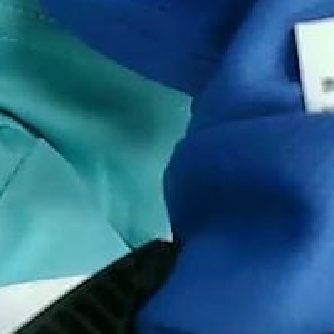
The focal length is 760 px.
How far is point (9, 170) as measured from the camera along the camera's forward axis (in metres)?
0.173

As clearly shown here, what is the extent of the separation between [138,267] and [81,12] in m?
0.045

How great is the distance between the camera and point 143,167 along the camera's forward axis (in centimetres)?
17.5

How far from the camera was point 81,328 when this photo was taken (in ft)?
0.358

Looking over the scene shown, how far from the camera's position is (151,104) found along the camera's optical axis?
17.0 centimetres

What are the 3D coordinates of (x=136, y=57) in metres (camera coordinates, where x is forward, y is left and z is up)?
(0.134, 0.005, 0.019)

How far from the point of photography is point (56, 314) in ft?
0.365

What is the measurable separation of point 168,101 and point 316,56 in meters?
0.070

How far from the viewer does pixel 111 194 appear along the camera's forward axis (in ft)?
0.586

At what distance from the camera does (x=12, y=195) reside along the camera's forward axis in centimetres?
17.4

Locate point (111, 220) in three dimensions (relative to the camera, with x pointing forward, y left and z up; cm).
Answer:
(18.0, 1.3, -1.3)

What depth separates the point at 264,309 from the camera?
95 mm

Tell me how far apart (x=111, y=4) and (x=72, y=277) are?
8.4cm

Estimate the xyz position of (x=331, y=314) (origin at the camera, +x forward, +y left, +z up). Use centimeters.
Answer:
(9.7, -2.1, -1.9)

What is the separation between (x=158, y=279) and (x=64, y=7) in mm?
51

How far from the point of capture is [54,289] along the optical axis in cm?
19.5
